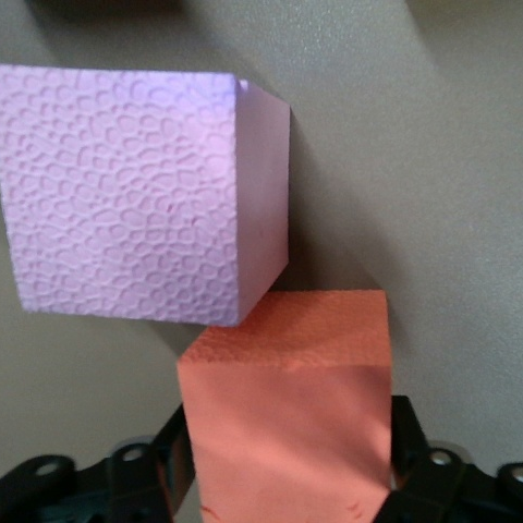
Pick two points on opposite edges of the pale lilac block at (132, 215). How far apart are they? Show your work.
Actual size ~ 5.8 cm
Opposite edges: (129, 317), (138, 71)
Size in the image = sqrt((138 - 129)**2 + (317 - 71)**2) = 246 px
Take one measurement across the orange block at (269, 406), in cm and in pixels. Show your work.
Actual size ~ 5.6 cm
Opposite edges: (184, 406), (389, 406)
Size in the image = 389 - 184 = 205 px
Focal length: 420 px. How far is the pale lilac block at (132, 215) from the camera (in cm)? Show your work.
Distance from the camera = focal length * actual size / size in the image = 420 * 5.8 / 246 = 9.9 cm
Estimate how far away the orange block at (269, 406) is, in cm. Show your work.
Distance from the camera = focal length * actual size / size in the image = 420 * 5.6 / 205 = 11.5 cm
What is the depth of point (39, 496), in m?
0.10
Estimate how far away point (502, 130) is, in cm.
14.6
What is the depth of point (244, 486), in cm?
12.4
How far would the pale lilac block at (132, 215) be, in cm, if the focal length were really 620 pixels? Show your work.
Distance from the camera = focal length * actual size / size in the image = 620 * 5.8 / 246 = 14.6 cm
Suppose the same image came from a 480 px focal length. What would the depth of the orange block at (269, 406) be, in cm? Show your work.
Distance from the camera = focal length * actual size / size in the image = 480 * 5.6 / 205 = 13.1 cm
